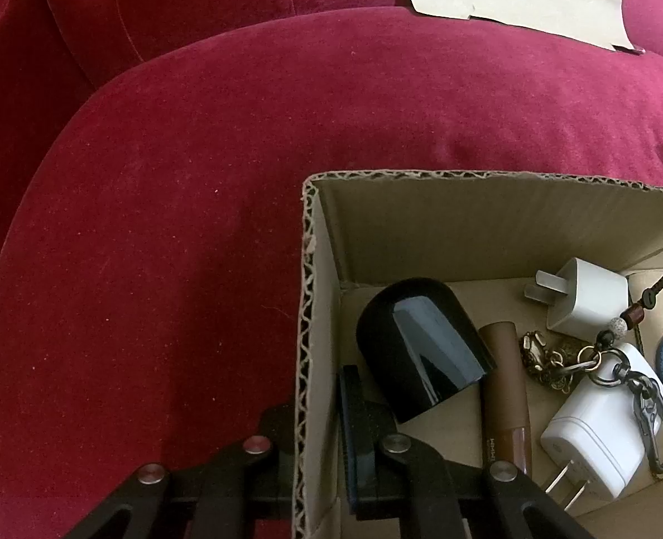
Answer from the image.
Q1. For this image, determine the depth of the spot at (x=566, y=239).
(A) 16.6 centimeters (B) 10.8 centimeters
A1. B

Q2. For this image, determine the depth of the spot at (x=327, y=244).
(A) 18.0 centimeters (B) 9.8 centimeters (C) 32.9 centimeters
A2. B

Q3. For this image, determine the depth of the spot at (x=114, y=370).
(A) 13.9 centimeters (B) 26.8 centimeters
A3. A

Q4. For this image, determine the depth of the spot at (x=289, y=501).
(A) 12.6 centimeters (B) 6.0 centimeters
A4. B

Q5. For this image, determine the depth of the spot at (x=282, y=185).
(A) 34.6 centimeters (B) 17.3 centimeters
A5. B

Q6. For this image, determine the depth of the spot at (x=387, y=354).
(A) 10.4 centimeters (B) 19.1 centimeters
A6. A

